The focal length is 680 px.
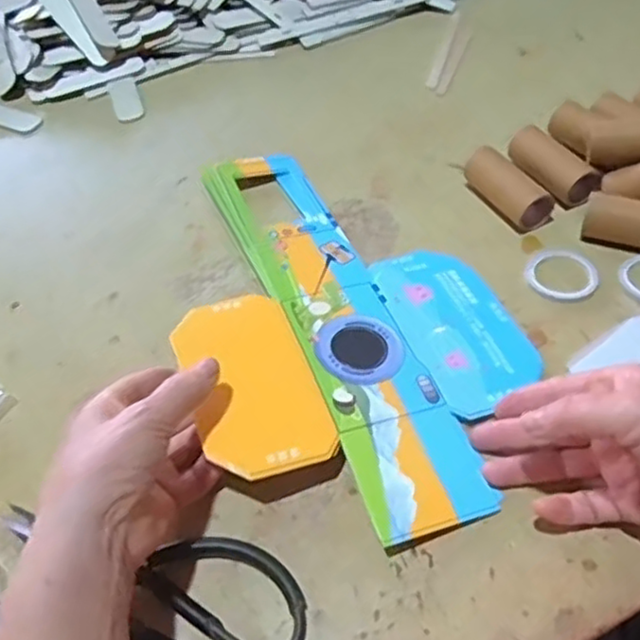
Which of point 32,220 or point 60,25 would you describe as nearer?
point 32,220

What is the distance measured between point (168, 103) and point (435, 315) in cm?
38.0

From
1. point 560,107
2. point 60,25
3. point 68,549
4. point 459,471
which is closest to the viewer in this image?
point 68,549

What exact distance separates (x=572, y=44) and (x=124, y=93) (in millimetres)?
454

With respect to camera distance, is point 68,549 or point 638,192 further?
point 638,192

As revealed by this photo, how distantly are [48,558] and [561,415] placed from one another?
0.762 feet

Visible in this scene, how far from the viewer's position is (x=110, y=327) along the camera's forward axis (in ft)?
1.611

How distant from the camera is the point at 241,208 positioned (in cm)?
52.7

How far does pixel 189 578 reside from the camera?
368 millimetres

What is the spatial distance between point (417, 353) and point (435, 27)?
0.446 m

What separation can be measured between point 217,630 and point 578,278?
327 millimetres

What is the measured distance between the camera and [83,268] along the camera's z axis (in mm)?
533

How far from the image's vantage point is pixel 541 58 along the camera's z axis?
67.3 centimetres

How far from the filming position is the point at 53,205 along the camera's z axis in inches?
23.29

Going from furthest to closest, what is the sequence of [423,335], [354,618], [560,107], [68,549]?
[560,107]
[423,335]
[354,618]
[68,549]

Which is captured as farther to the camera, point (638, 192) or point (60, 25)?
point (60, 25)

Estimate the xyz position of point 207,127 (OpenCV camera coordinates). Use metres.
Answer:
(-0.106, -0.182, 0.642)

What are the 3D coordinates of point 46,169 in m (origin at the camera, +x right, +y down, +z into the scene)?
(-0.251, -0.138, 0.625)

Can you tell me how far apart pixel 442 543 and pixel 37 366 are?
0.293 m

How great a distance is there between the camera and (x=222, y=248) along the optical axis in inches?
21.04

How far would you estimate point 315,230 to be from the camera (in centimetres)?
51.5

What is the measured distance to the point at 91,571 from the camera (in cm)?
28.4

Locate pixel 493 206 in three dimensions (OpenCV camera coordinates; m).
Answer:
(0.136, -0.089, 0.533)
